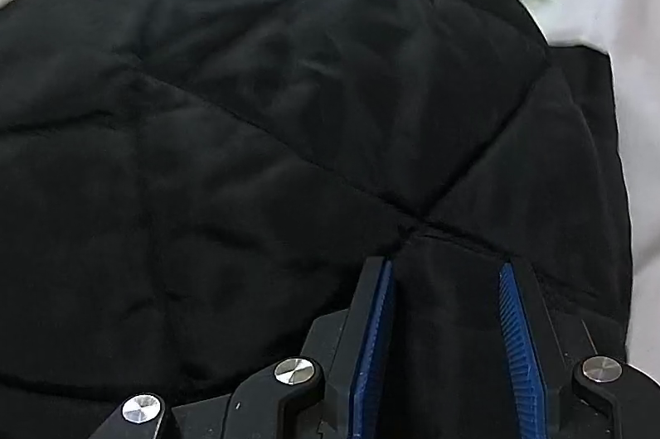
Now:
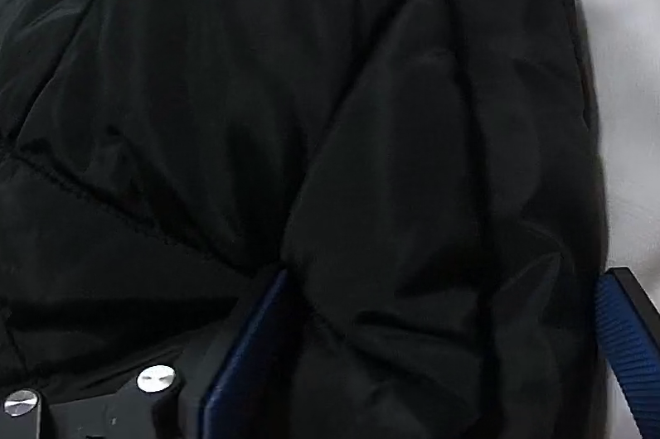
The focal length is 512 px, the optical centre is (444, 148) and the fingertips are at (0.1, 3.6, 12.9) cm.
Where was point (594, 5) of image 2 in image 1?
[620, 89]
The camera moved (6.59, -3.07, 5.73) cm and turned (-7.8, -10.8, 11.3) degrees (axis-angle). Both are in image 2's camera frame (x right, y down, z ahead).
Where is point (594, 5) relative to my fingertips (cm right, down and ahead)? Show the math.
Match in image 1: (620, 89)
Lens distortion: small
Corrected for the turn = (620, 89) rotated by (7.8, 10.8, -11.3) degrees = (719, -40)
Parallax in x = 719 - 594 = 125 px
Pixels from centre = 719 - 444 = 275 px
Depth = (focal length × move right - pixels from centre × move ahead) / parallax = (512 × 6.59 - 275 × 5.73) / 125 = (3374.08 - 1575.75) / 125 = 1798.33 / 125 = 14.4 cm
Right of the camera ≈ 4.5 cm
Down from the camera ≈ -4.3 cm
Offset = (right, down, depth) - fingertips = (4.5, -4.3, 14.4) - (0.1, 3.6, 12.9) = (4.4, -7.9, 1.5) cm
Between the fingers? no
